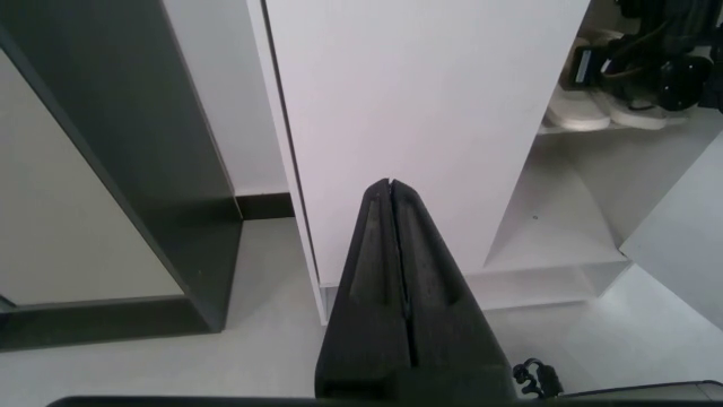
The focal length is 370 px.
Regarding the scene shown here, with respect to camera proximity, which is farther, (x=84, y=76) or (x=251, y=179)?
(x=251, y=179)

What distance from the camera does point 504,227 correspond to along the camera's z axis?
21.77 inches

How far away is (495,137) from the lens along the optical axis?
34.9 centimetres

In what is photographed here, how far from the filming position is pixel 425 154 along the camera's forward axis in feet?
1.165

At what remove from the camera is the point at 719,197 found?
1.310 ft

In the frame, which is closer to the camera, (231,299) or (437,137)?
(437,137)

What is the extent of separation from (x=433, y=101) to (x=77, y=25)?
0.305 m

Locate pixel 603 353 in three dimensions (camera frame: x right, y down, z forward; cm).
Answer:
(36.8, 21.7, 55.5)

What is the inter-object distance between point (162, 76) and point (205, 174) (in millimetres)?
162

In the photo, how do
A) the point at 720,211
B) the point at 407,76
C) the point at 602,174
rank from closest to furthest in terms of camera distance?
the point at 407,76, the point at 720,211, the point at 602,174

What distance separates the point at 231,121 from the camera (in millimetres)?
586

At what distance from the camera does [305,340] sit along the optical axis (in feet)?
1.877

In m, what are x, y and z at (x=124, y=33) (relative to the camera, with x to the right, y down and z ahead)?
(-0.241, -0.180, 0.369)

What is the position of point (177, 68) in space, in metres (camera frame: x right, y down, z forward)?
(-0.245, -0.189, 0.486)

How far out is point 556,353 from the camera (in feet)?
1.825

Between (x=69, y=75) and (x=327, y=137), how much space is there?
0.691 ft

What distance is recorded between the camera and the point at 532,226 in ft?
1.809

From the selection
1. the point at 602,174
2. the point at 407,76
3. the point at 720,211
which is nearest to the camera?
the point at 407,76

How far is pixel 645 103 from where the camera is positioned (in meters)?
0.410

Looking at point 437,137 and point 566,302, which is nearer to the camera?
point 437,137

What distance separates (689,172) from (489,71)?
1.002 ft

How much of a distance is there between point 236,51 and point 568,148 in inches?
21.95

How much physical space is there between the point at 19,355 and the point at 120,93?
488 millimetres
